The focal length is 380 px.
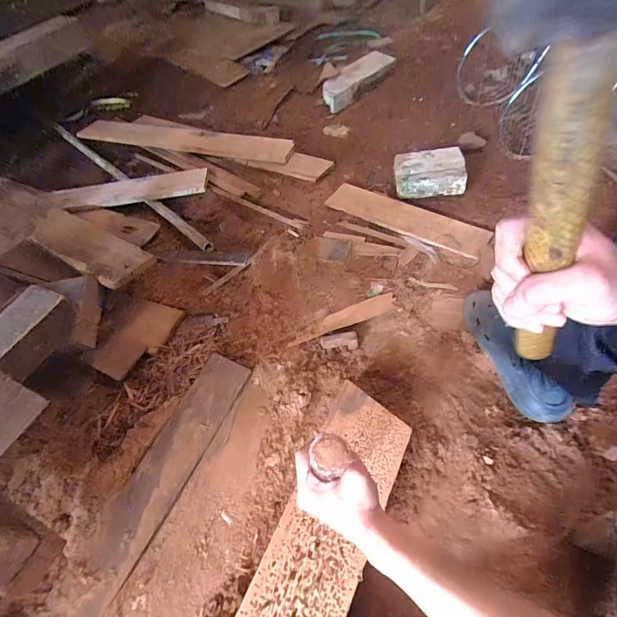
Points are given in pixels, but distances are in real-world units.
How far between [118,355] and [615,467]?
89.6 centimetres

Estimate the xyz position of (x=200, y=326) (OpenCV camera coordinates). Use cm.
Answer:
(-23.2, 3.9, 81.3)

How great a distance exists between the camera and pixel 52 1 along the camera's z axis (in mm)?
1378

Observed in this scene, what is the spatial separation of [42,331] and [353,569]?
0.652m

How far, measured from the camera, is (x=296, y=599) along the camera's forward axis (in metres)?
0.468

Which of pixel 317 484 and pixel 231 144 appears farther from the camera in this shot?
pixel 231 144

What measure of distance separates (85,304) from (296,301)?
0.424 meters

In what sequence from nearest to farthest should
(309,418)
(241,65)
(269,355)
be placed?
(309,418), (269,355), (241,65)

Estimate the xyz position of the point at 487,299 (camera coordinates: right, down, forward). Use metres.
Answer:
(0.338, -0.017, 0.716)

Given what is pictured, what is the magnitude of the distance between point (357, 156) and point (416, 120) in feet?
1.109

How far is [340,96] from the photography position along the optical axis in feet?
4.469

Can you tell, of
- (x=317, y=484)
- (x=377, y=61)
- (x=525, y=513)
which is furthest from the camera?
(x=377, y=61)

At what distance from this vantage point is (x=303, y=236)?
96.2 cm

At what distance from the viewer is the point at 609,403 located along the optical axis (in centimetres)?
67.1

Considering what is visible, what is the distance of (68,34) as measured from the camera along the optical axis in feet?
4.565

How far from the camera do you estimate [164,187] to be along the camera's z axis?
107.8 centimetres

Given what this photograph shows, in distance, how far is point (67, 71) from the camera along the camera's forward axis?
4.855 ft

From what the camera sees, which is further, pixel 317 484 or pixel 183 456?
pixel 183 456

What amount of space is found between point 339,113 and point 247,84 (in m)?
0.407

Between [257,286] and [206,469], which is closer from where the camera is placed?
[206,469]

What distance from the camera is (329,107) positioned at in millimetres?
1376

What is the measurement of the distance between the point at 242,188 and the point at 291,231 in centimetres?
22.1

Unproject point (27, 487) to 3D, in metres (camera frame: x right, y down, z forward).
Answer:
(-0.449, 0.287, 0.607)
